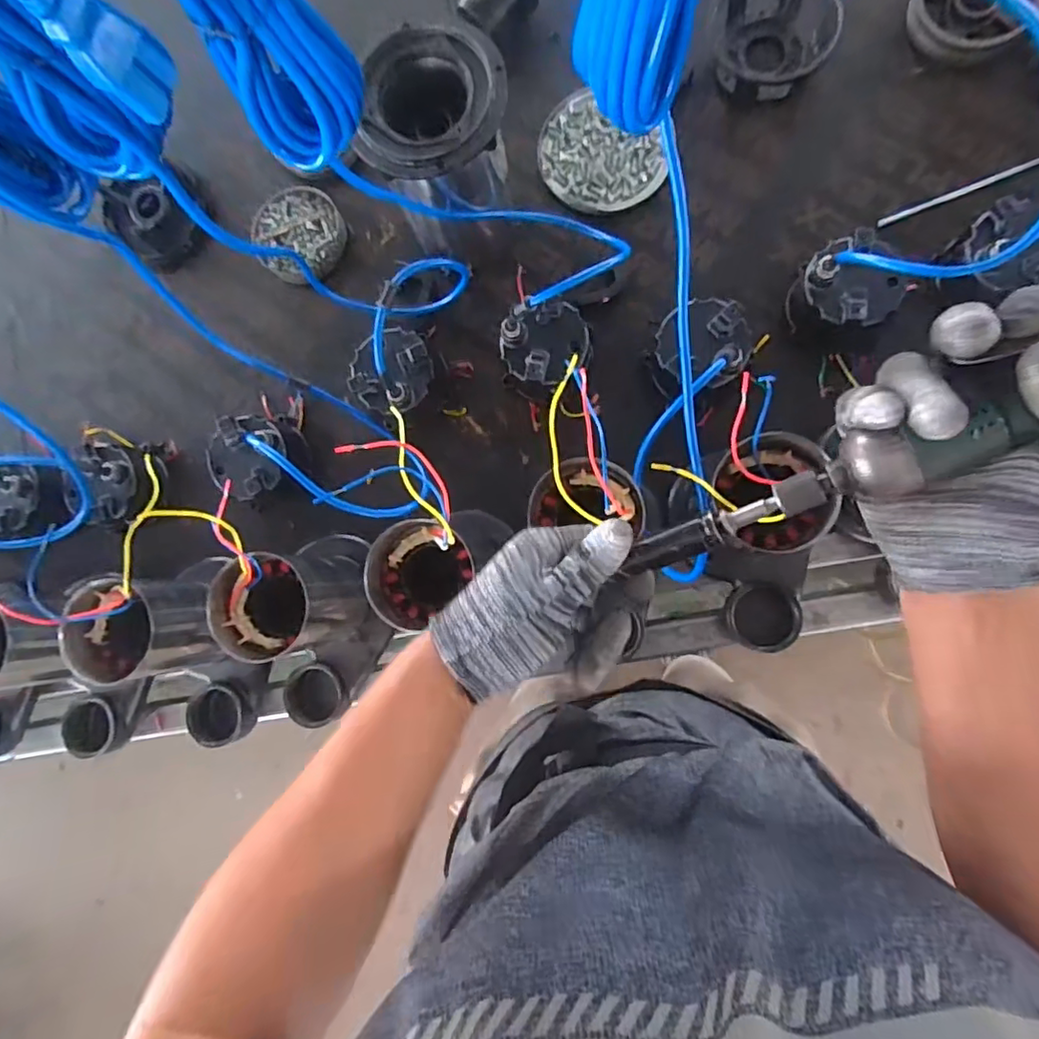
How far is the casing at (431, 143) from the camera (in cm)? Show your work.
Edges: (430, 23), (431, 254)
Actual size ≈ 23.0 cm
Size in pixels = √((431 − 430)² + (254 − 23)²) = 231 px
Focal length ≈ 600 px
Distance from the camera = focal length × actual size / size in pixels = 600 × 23.0 / 231 = 59.7 cm
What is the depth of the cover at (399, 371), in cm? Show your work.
Edges: (387, 328), (387, 415)
Actual size ≈ 9.0 cm
Size in pixels = 415 − 328 = 87 px
Distance from the camera = focal length × actual size / size in pixels = 600 × 9.0 / 87 = 62.1 cm
